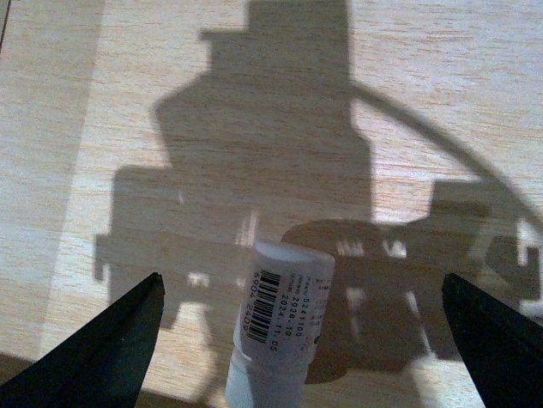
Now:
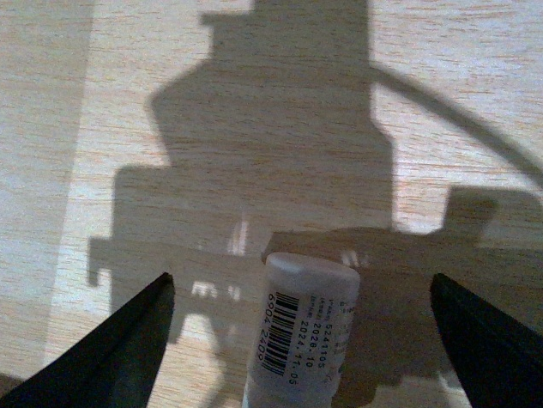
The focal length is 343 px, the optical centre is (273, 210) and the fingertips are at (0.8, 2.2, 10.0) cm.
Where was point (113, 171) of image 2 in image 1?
[115, 165]
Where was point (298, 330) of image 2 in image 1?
[279, 303]
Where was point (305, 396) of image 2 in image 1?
[284, 362]
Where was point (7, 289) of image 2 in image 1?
[8, 273]
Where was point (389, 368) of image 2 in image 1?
[360, 346]
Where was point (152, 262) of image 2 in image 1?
[148, 248]
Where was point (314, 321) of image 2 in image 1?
[293, 295]
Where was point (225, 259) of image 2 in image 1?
[216, 247]
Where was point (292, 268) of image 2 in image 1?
[275, 251]
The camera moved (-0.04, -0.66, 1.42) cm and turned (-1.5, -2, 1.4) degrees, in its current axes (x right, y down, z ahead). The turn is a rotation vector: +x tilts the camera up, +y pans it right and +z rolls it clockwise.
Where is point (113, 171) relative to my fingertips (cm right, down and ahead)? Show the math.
Match in image 1: (115, 165)
Lens distortion: small
Corrected for the turn = (115, 165) rotated by (1.5, 2, -1.4) degrees = (128, 160)
Parallax in x = 128 − 113 = 15 px
Pixels from centre = 128 − 273 = -145 px
Depth = (focal length × move right − pixels from centre × move ahead) ÷ parallax = (343 × (-0.04) − (-145) × 1.42) ÷ 15 = (-13.72 − (-205.9)) ÷ 15 = 192.18 ÷ 15 = 12.8 cm
Right of the camera = (x − centre x) × depth ÷ focal length = (113 − 273) × 12.8 ÷ 343 = -6.0 cm
Down from the camera = (y − centre y) × depth ÷ focal length = (171 − 210) × 12.8 ÷ 343 = -1.5 cm
From the fingertips = (right, down, depth) − fingertips = (-6.0, -1.5, 12.8) − (0.8, 2.2, 10.0) = (-6.8, -3.7, 2.8) cm
Would the fingertips close on that exact spot? no
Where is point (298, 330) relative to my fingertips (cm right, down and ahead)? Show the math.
Match in image 1: (279, 303)
Lens distortion: small
Corrected for the turn = (279, 303) rotated by (1.5, 2, -1.4) degrees = (293, 293)
Parallax in y = 293 − 330 = -37 px
Pixels from centre = 293 − 210 = 83 px
Depth = (focal length × move down − pixels from centre × move ahead) ÷ parallax = (343 × (-0.66) − 83 × 1.42) ÷ (-37) = (-226.38 − 117.86) ÷ (-37) = -344.24 ÷ (-37) = 9.3 cm
Right of the camera = (x − centre x) × depth ÷ focal length = (298 − 273) × 9.3 ÷ 343 = 0.7 cm
Down from the camera = (y − centre y) × depth ÷ focal length = (330 − 210) × 9.3 ÷ 343 = 3.3 cm
From the fingertips = (right, down, depth) − fingertips = (0.7, 3.3, 9.3) − (0.8, 2.2, 10.0) = (-0.1, 1.1, -0.7) cm
Would the fingertips close on that exact spot? yes
